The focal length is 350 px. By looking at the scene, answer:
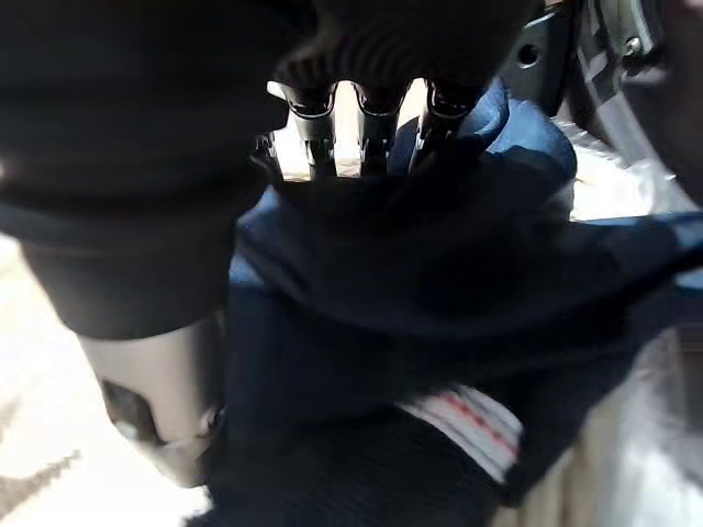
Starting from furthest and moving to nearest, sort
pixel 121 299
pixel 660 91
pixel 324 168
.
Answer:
pixel 660 91 → pixel 324 168 → pixel 121 299

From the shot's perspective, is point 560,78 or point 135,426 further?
point 560,78

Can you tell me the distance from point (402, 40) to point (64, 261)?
0.069 meters

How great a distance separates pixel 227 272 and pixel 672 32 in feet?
0.829

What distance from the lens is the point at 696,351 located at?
0.392 ft

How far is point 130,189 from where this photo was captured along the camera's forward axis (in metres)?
0.048

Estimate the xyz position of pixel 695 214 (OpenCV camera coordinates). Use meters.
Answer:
(0.156, -0.028, 0.148)

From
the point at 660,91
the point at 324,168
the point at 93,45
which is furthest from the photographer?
the point at 660,91

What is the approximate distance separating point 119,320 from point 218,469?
0.176ft

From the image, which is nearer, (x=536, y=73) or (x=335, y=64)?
(x=335, y=64)

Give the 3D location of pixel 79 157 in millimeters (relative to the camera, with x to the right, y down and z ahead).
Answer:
(-32, -15, 43)

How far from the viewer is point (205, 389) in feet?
0.255

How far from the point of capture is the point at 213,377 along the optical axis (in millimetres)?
79

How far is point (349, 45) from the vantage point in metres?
0.064

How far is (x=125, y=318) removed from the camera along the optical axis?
0.062 meters

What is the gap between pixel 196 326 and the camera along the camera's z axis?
6.8cm

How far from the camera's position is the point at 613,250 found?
0.441ft

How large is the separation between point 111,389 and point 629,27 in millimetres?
288

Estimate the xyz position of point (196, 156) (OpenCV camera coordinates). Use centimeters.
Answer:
(-2.0, -1.8, 5.0)

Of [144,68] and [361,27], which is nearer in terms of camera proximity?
[144,68]

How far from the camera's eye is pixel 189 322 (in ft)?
0.220

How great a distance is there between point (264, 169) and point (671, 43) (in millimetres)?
240
